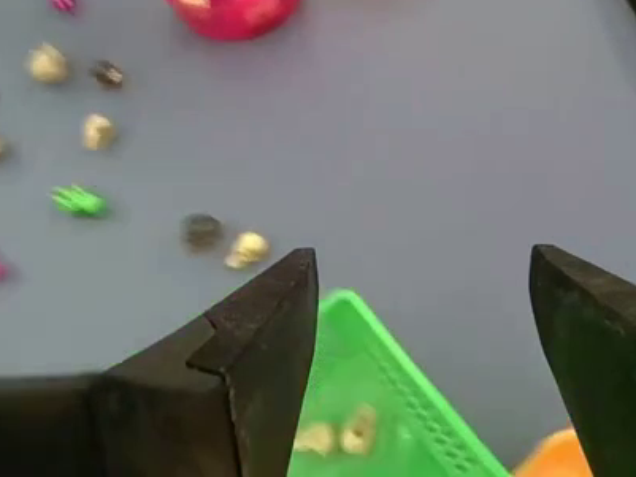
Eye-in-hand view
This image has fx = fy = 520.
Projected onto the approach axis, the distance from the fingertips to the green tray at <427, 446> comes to 10 cm.
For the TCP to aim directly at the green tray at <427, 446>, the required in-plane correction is 2 cm to the right and 15 cm down.
